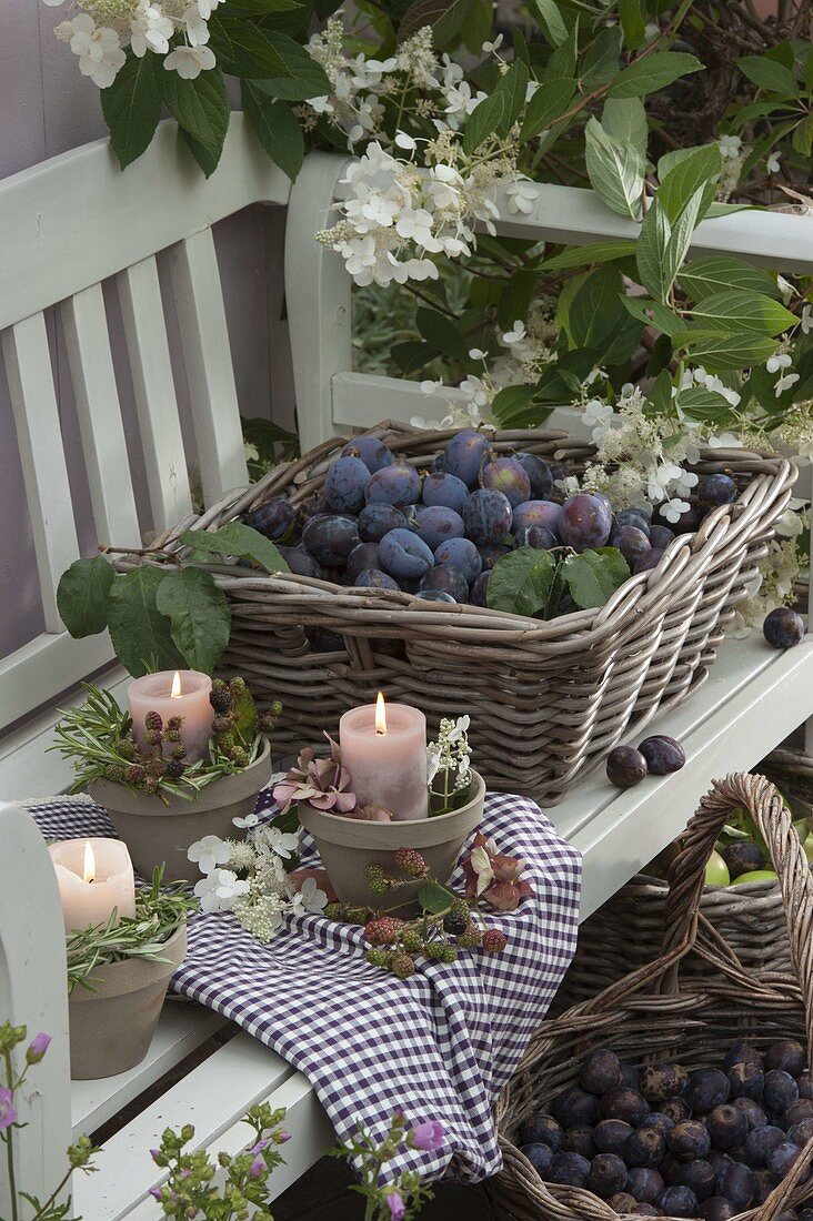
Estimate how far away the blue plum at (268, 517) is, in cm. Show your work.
Edge pixels: (253, 509), (291, 536)
True size ≈ 3.5 cm
Size in the image = √((291 − 253)² + (536 − 509)²) = 47 px
Focal length ≈ 3690 px
Depth = focal length × true size ÷ size in the image = 3690 × 3.5 ÷ 47 = 274.8 cm
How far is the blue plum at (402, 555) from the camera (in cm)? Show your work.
Edge pixels: (378, 555), (433, 555)
True size ≈ 4.1 cm
Size in the image = 433 − 378 = 55 px
Depth = focal length × true size ÷ size in the image = 3690 × 4.1 ÷ 55 = 275.1 cm
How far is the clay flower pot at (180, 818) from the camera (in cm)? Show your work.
Edge pixels: (92, 799), (271, 760)
True size ≈ 12.8 cm
Size in the image = √((271 − 92)² + (799 − 760)²) = 183 px
Depth = focal length × true size ÷ size in the image = 3690 × 12.8 ÷ 183 = 258.1 cm
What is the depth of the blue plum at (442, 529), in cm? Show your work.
Edge pixels: (414, 529), (464, 529)
True size ≈ 3.7 cm
Size in the image = 464 − 414 = 50 px
Depth = focal length × true size ÷ size in the image = 3690 × 3.7 ÷ 50 = 273.1 cm
